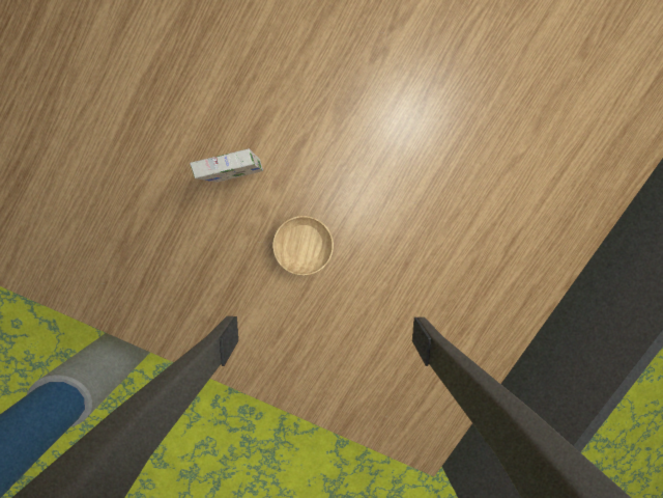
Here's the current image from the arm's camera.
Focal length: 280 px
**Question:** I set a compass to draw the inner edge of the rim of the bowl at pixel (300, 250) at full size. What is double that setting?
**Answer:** 8 cm

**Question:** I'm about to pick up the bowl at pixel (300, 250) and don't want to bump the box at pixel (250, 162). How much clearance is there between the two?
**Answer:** 8 cm

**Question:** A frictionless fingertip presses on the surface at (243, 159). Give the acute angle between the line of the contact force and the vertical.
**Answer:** 1°

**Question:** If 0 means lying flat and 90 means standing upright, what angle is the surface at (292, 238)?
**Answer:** 1°

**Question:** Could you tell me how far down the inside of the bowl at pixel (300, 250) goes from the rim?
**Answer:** 2 cm

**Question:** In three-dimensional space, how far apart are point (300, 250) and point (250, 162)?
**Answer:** 15 cm

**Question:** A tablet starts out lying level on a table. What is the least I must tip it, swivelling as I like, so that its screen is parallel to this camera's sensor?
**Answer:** 12°

